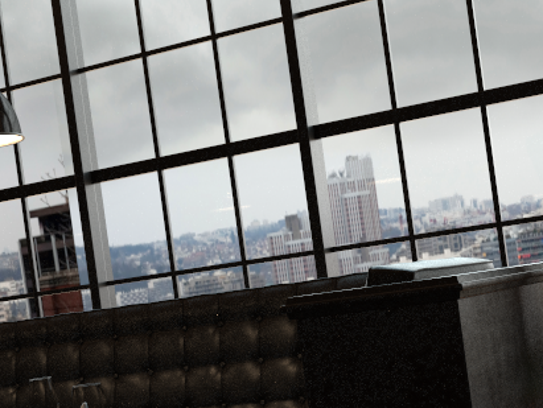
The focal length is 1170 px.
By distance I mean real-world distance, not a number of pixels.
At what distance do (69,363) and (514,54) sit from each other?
2354 millimetres

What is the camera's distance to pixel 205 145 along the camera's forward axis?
561cm

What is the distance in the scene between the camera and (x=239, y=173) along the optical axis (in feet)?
18.1

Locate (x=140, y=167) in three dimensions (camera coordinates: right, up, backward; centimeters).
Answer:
(-64, 18, -575)

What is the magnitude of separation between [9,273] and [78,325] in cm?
102

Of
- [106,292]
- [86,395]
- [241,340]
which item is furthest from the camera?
[106,292]

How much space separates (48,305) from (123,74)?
125 centimetres

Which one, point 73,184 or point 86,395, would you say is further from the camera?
point 73,184

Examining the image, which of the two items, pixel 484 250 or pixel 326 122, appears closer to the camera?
pixel 484 250

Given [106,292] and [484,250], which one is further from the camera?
[106,292]

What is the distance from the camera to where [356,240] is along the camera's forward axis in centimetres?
528

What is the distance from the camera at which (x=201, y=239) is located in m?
5.62

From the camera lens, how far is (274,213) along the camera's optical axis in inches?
215

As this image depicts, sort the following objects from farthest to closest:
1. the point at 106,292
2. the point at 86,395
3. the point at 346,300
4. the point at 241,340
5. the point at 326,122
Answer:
1. the point at 106,292
2. the point at 326,122
3. the point at 241,340
4. the point at 86,395
5. the point at 346,300

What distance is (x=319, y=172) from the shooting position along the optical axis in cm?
534

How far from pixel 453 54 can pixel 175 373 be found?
71.2 inches

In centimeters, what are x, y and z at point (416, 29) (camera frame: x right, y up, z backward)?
(63, 75, -517)

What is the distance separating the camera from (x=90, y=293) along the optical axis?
5.79 meters

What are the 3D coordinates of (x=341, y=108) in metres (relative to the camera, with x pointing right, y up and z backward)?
(0.31, 0.42, -5.31)

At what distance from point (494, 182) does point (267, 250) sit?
1111 millimetres

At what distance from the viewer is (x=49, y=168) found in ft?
19.7

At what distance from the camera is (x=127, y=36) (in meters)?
5.81

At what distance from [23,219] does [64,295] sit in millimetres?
460
